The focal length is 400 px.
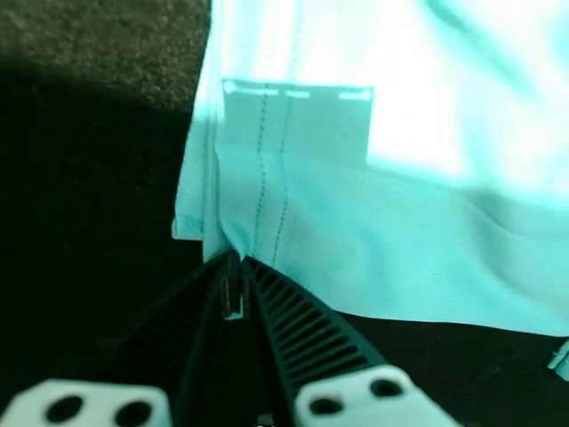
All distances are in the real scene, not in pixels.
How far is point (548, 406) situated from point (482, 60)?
183 mm

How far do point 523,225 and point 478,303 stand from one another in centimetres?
3.3

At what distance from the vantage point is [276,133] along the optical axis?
120 millimetres

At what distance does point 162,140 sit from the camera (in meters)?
0.122

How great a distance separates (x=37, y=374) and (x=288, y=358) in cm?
14.3

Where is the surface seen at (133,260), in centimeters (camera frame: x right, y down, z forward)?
(-5.0, 1.9, 14.4)

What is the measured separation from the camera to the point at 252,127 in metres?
0.119

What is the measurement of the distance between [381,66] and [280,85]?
0.029 metres

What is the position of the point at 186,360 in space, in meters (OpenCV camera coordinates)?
(-0.019, 0.032, 0.086)

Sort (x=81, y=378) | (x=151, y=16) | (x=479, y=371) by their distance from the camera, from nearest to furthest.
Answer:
(x=81, y=378) < (x=151, y=16) < (x=479, y=371)

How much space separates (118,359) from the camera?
0.083m

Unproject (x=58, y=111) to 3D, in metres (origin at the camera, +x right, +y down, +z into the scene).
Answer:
(-0.062, -0.027, 0.116)

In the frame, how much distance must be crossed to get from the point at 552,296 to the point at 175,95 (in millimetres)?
149

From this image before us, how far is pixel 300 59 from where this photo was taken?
0.366 feet

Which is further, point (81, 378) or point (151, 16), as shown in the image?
point (151, 16)

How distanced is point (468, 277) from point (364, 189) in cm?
5.3

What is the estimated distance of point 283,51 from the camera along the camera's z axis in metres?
0.110

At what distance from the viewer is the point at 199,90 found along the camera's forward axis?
0.375 ft

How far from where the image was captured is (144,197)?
13.2cm

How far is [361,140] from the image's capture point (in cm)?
12.2

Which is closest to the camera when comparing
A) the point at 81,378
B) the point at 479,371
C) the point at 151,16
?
the point at 81,378

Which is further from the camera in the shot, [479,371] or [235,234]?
[479,371]

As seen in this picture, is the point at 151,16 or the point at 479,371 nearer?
the point at 151,16
